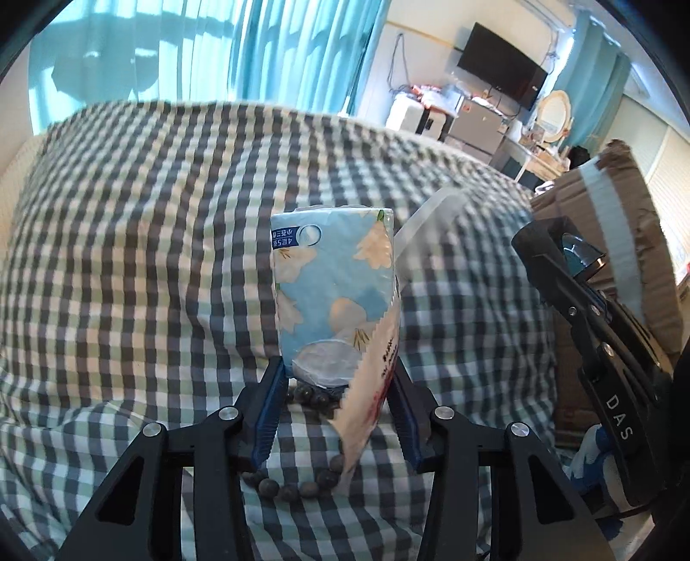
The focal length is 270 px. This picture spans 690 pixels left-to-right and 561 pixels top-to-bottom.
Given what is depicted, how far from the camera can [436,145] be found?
0.278 meters

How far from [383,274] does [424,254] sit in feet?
0.338

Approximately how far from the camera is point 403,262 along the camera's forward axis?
178 mm

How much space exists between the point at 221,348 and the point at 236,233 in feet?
0.259

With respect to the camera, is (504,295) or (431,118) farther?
(431,118)

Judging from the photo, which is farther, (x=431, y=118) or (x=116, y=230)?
(x=431, y=118)

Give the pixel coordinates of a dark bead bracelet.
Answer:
[308, 489]

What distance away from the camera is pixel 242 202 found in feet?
0.600

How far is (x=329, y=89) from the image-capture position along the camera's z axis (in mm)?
1479

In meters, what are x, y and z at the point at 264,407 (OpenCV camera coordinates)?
(-0.023, 0.036, 0.080)

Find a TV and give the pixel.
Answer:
(503, 65)

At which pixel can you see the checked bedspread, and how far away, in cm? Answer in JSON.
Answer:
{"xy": [130, 242], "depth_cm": 14.2}

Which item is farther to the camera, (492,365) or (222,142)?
(222,142)

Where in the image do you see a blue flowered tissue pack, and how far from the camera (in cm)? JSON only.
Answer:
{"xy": [334, 281], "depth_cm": 9.4}

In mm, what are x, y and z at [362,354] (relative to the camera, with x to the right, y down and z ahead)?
(11, 21, 96)

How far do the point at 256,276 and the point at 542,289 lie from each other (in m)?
0.180

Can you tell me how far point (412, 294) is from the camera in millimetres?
173

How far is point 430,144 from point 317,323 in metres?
0.292

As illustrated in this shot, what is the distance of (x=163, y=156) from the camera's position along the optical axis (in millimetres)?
169

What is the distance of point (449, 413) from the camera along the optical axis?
0.074 m

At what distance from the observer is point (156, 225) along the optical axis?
15.2 cm
